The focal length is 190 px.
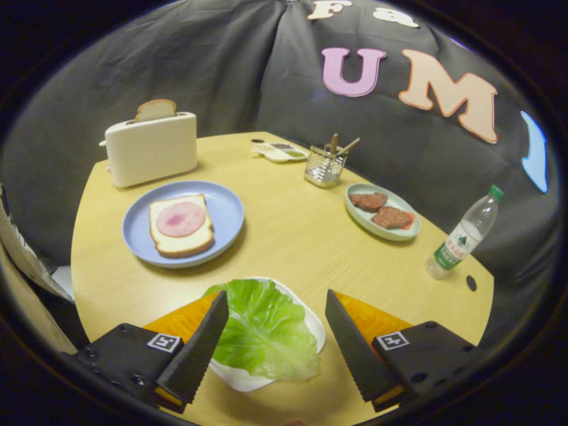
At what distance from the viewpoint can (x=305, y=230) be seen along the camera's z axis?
35.0 cm

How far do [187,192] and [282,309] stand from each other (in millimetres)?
299

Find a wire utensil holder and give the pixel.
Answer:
[325, 167]

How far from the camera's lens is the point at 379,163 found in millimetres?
621

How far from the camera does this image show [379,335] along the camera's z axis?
0.072 meters

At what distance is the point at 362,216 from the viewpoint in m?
0.361

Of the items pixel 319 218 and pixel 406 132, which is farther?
pixel 406 132

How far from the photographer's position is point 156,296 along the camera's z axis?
18.9cm

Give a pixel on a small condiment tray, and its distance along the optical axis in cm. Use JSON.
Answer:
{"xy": [280, 152], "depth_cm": 60.4}

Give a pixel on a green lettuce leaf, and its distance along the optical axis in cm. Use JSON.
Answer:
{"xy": [264, 328], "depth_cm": 16.9}

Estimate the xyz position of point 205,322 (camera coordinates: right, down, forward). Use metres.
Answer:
(-0.045, 0.071, 0.087)

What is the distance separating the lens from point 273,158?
1.839 feet

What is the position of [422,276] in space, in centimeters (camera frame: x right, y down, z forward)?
(26.9, 13.5, 28.5)

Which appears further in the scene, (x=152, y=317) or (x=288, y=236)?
(x=288, y=236)

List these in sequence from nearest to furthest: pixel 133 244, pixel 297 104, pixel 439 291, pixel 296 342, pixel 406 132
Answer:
pixel 296 342 < pixel 133 244 < pixel 439 291 < pixel 406 132 < pixel 297 104

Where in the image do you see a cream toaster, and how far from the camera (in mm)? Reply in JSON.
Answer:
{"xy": [151, 149], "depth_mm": 320}

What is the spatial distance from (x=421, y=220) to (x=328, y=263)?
1.151ft

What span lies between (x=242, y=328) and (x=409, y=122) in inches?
28.96

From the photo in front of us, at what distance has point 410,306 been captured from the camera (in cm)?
23.1

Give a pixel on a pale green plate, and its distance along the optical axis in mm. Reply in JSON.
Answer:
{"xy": [382, 232], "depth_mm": 343}

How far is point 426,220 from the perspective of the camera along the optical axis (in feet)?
1.461

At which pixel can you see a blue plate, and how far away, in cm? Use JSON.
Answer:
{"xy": [226, 210], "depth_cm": 33.1}

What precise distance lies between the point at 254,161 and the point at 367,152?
0.411 metres
